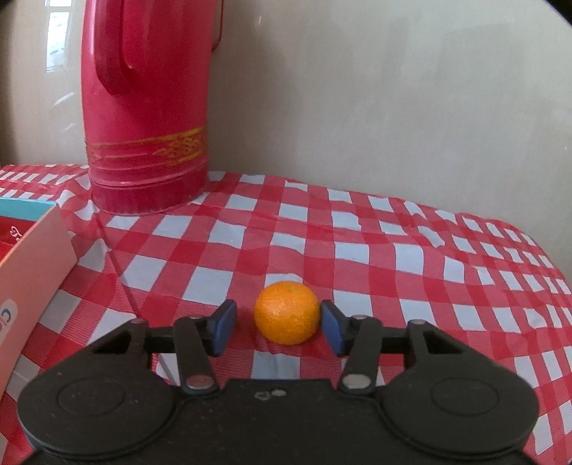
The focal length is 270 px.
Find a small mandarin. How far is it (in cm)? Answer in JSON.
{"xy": [286, 309], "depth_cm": 14.4}
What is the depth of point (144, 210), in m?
0.246
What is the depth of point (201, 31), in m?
0.185
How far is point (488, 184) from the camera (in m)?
0.329
